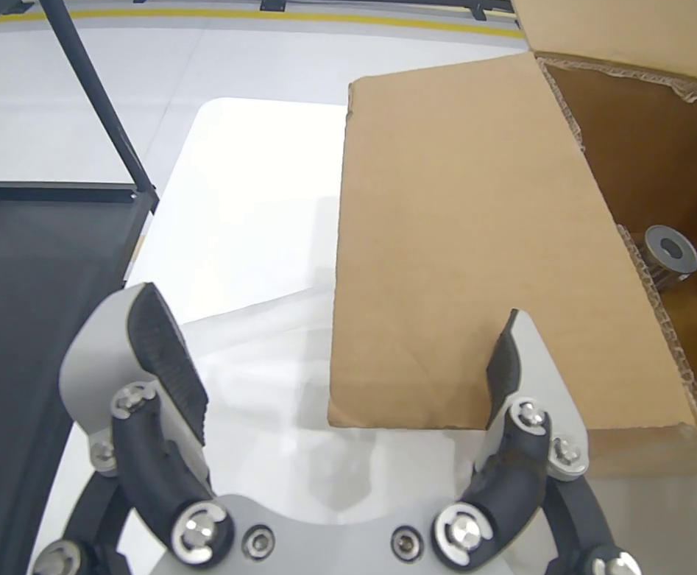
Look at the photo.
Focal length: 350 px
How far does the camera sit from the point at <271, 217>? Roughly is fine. Approximately 34 cm
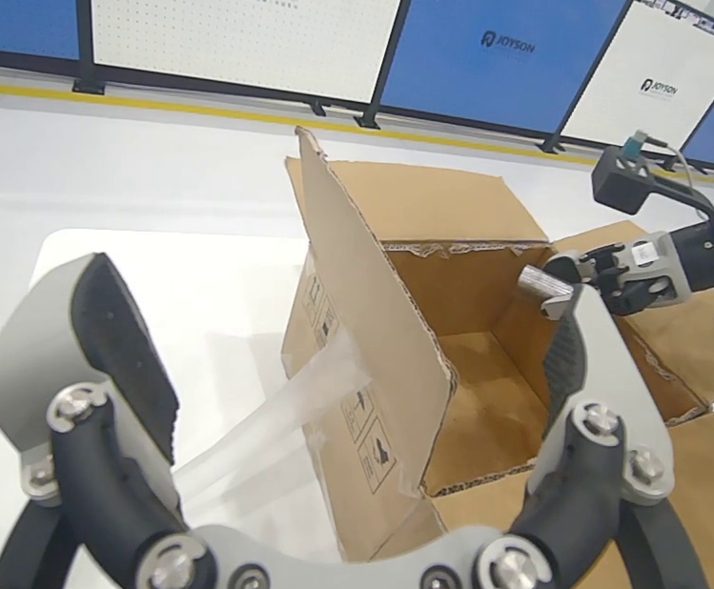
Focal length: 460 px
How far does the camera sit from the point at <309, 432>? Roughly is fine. Approximately 45 cm
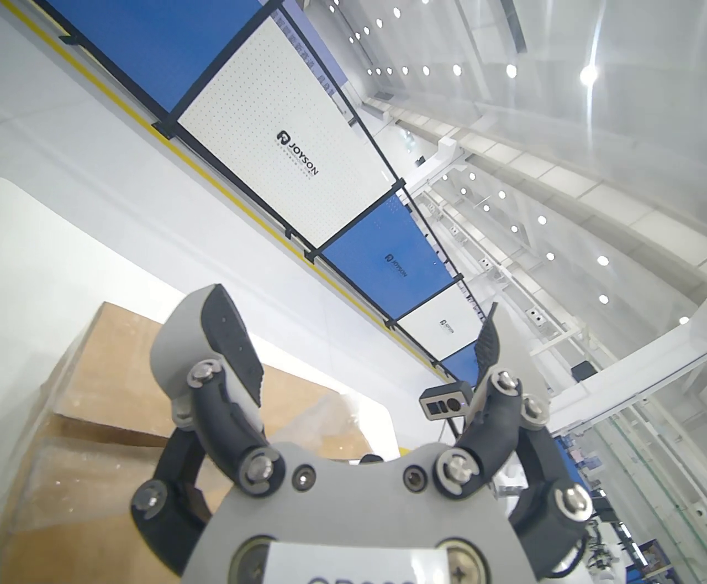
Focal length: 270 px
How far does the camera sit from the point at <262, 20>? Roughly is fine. Approximately 151 cm
